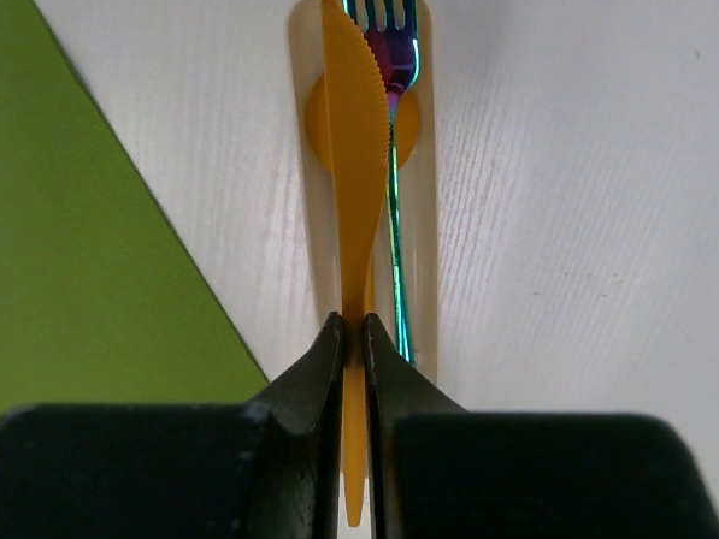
[INFO] point column 224, row 83 z-depth: 17.4 cm
[INFO] point column 522, row 107 z-depth: 17.7 cm
[INFO] point column 690, row 41 z-depth: 16.8 cm
[INFO] point column 184, row 246 z-depth: 20.0 cm
[INFO] point column 27, row 15 z-depth: 16.5 cm
[INFO] point column 693, row 128 z-depth: 18.0 cm
[INFO] point column 41, row 218 depth value: 19.5 cm
